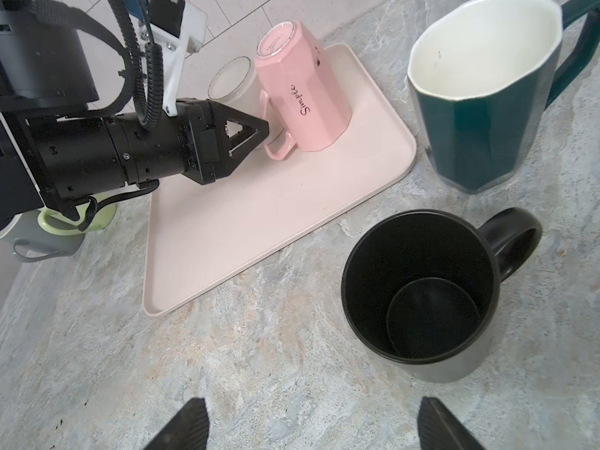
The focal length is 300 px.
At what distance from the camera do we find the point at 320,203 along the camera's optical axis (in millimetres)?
340

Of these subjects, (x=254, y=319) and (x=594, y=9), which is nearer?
(x=594, y=9)

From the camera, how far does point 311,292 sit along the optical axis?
29.6 centimetres

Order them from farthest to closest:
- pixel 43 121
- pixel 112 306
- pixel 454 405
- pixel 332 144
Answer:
pixel 112 306 > pixel 332 144 > pixel 43 121 > pixel 454 405

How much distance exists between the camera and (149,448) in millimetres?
71

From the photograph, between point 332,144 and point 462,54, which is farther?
point 332,144

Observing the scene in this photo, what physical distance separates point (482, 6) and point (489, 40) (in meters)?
0.020

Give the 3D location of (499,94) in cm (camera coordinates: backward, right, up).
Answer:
(-16.3, 11.1, 6.8)

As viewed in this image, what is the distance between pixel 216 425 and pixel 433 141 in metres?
0.307

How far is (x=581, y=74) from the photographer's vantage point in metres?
0.259

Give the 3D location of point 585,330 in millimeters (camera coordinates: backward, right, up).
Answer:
(-181, 187, -65)

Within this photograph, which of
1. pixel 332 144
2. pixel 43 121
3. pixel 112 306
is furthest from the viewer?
pixel 112 306

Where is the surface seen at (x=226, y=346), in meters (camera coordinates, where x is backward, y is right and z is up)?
(-0.317, -0.079, -0.123)

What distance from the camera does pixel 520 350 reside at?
0.633 feet

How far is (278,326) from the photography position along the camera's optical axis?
297 mm

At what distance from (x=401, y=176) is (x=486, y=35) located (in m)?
0.125

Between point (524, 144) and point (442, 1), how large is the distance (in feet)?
0.967

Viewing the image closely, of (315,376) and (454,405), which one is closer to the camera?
(454,405)

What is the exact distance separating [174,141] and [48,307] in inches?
18.95

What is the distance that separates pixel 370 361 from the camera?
0.238 m

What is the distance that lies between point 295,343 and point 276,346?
0.073 ft

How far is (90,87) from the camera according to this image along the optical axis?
247 millimetres

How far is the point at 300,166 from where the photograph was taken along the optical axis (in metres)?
0.385
